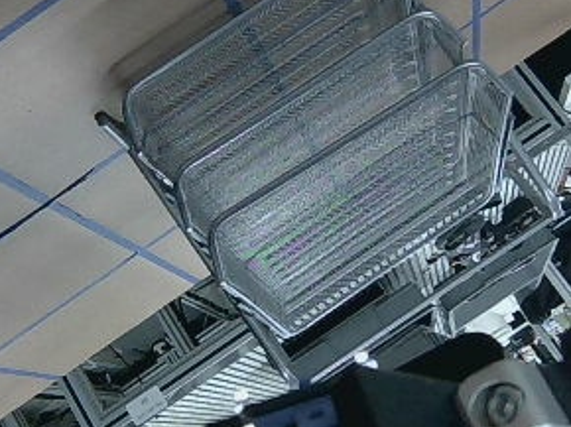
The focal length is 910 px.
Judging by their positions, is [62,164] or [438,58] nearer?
[438,58]

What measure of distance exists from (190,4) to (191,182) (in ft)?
0.49

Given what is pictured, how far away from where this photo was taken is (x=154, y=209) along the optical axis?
1004 mm

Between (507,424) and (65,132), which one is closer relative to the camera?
(507,424)

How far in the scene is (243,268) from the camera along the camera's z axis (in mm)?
792

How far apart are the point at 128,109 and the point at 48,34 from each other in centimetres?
12.5

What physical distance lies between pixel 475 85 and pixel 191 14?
0.23 meters

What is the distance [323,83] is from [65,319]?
0.56m

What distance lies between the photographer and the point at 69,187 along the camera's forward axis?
855 millimetres

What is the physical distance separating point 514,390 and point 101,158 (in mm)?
697

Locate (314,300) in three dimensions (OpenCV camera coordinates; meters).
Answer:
(0.030, 0.091, 0.951)

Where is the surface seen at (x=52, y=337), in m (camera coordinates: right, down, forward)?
(-0.298, 0.159, 1.167)

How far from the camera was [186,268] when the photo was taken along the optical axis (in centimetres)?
122.1

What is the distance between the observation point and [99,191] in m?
0.89

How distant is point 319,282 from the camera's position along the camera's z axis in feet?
3.06

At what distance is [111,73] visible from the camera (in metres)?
0.73

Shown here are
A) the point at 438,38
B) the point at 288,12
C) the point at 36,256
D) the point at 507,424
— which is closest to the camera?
the point at 507,424

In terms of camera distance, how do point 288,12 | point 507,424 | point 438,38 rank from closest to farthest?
1. point 507,424
2. point 438,38
3. point 288,12

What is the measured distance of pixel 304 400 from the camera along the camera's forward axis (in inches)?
6.77

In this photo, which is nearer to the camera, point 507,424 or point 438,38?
point 507,424

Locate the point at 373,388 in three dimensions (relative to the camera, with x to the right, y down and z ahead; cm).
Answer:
(1.6, 3.2, 16.6)

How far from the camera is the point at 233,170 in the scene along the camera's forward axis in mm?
787

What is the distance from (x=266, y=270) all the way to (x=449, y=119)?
0.21 m
